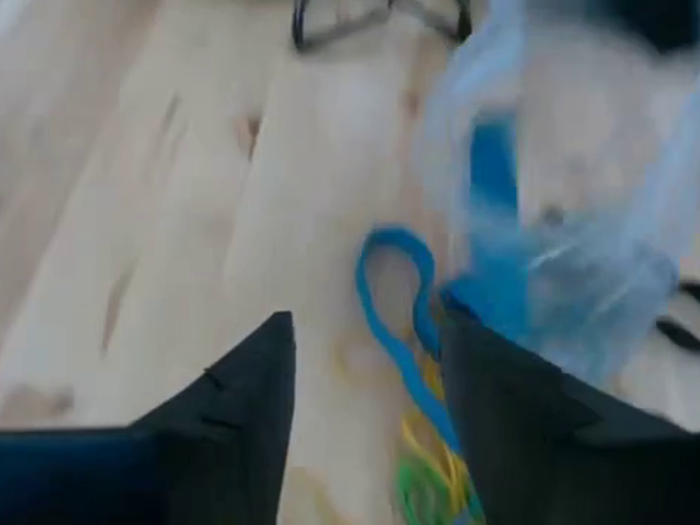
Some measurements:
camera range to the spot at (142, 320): 223 millimeters
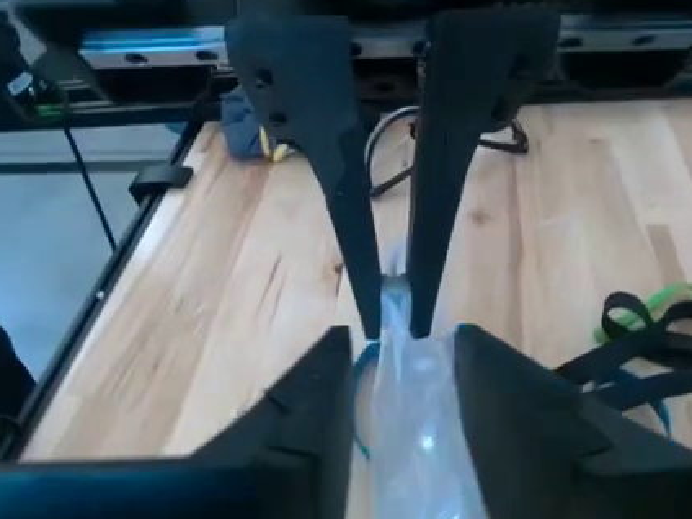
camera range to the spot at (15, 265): 1645 millimeters
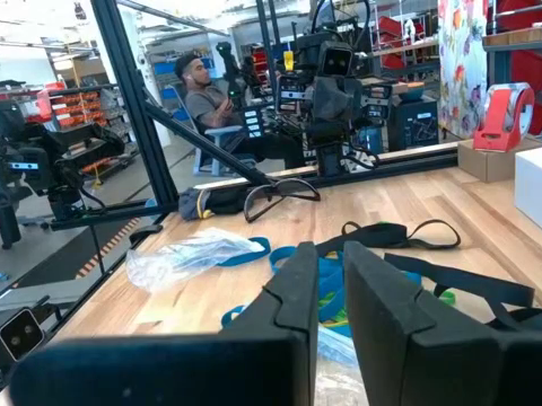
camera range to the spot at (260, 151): 2455 millimeters
